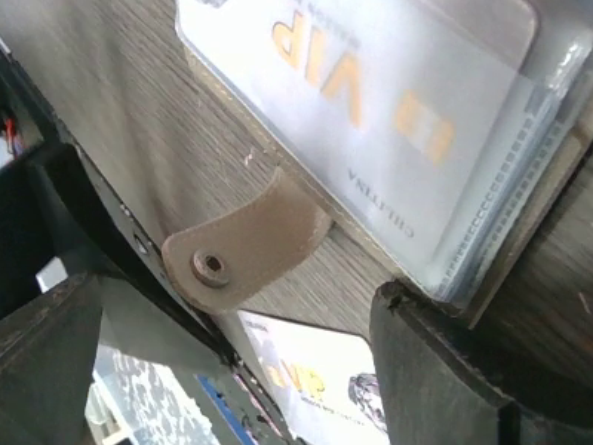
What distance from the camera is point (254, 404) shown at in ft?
0.923

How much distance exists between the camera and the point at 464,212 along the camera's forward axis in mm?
103

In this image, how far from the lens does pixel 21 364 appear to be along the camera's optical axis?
0.097m

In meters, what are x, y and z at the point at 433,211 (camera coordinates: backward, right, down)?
(-0.109, 0.022, -0.002)

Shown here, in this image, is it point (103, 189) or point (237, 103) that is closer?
point (237, 103)

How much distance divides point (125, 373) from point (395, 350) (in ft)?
1.494

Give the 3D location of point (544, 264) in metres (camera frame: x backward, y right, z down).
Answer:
(-0.109, 0.041, 0.007)

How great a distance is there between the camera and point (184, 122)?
210mm

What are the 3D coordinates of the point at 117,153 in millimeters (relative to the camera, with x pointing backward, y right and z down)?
(-290, -83, -32)

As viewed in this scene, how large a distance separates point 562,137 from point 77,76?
9.90 inches

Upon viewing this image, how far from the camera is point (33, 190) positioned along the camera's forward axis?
0.256m

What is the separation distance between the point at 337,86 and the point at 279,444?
0.200 meters

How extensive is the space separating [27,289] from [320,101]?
186 mm

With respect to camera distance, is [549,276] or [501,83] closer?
[501,83]

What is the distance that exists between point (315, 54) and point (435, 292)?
4.8cm

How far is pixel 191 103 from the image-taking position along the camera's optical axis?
199 millimetres

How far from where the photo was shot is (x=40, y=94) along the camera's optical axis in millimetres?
372

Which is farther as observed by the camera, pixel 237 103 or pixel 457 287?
pixel 237 103

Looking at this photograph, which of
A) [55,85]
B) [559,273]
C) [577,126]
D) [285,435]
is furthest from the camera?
[55,85]

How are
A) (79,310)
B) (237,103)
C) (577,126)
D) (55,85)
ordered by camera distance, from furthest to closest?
(55,85) → (237,103) → (79,310) → (577,126)

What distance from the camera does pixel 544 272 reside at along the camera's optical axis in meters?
0.109

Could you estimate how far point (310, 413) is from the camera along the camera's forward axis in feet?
0.743

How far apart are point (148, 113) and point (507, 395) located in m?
0.182
